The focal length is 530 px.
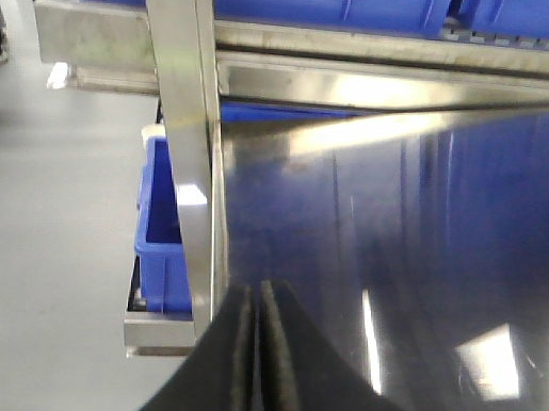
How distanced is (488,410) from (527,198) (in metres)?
0.23

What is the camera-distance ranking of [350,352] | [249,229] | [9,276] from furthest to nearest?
[9,276] → [249,229] → [350,352]

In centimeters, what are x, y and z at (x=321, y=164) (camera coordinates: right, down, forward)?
(4.7, -4.1, 52.7)

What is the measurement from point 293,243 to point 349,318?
0.09m

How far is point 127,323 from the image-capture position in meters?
1.09

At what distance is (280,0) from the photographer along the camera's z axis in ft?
1.98

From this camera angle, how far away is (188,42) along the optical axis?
0.54m

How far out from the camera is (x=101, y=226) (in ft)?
5.23

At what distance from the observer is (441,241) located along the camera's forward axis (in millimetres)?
442

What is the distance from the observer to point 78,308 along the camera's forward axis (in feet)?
4.48

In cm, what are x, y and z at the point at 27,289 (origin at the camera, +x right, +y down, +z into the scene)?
(-66.3, 22.5, 140.5)

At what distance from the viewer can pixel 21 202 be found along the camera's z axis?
1.67 m

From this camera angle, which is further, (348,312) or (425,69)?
(425,69)

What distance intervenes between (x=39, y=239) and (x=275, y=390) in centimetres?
161.3

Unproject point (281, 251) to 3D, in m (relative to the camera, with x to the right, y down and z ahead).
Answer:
(0.006, 0.038, 0.427)

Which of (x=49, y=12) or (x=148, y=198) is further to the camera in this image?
(x=148, y=198)

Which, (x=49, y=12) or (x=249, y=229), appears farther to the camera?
(x=49, y=12)

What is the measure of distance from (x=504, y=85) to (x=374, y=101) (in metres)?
0.15

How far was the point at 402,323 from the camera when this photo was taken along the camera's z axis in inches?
14.76

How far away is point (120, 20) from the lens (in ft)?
1.82

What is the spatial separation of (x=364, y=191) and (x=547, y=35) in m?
0.37

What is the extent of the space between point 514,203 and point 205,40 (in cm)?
33.9

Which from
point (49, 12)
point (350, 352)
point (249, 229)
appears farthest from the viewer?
point (49, 12)
